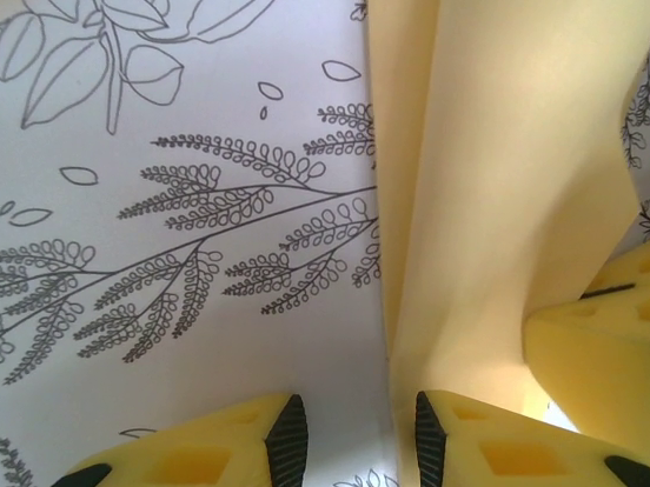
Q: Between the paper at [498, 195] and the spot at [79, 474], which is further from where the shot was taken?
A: paper at [498, 195]
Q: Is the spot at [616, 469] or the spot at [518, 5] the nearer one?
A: spot at [616, 469]
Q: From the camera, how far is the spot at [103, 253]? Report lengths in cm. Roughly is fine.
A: 8
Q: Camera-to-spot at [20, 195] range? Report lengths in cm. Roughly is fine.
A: 8
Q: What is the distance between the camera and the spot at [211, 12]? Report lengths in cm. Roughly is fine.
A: 8
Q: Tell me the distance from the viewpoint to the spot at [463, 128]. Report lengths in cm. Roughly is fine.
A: 8
